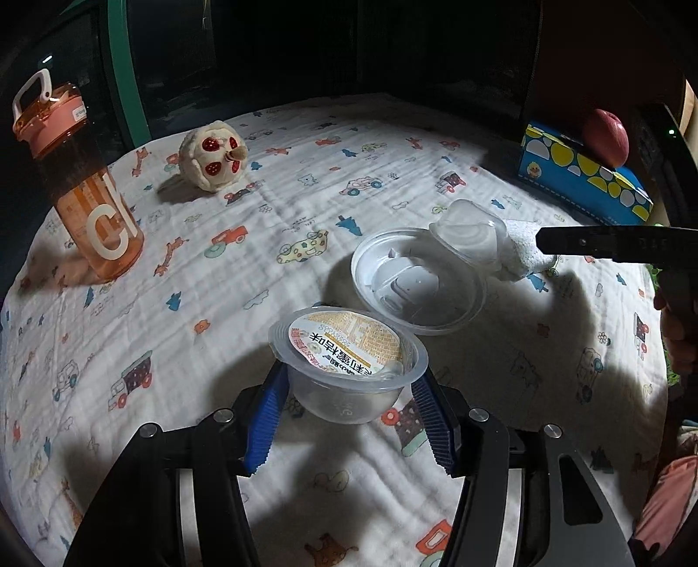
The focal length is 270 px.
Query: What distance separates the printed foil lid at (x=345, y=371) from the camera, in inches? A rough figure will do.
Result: 4 inches
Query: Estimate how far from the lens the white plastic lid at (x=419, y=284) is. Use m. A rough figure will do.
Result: 0.19 metres
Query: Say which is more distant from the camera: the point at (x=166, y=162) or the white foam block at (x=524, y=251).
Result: the point at (x=166, y=162)
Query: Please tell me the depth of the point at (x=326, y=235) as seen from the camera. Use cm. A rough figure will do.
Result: 22 centimetres
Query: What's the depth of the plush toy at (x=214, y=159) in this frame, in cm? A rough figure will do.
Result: 24 centimetres
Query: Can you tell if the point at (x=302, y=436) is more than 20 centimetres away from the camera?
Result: no
